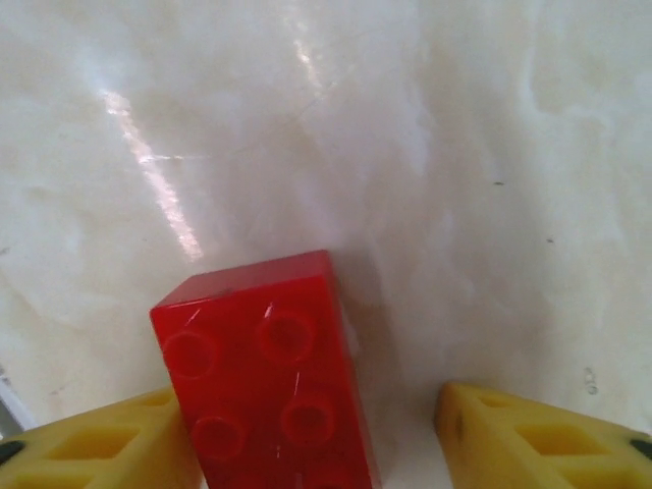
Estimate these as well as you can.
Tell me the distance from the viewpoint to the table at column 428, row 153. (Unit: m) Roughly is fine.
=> About 0.08 metres.
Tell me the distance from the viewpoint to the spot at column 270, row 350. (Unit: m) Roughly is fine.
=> About 0.07 metres.
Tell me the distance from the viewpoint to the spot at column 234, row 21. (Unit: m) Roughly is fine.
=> About 0.08 metres.
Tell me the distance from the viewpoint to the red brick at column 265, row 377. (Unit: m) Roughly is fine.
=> About 0.07 metres.
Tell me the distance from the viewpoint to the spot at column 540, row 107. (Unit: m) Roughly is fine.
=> About 0.08 metres.
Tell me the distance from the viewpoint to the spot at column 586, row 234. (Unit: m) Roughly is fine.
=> About 0.08 metres.
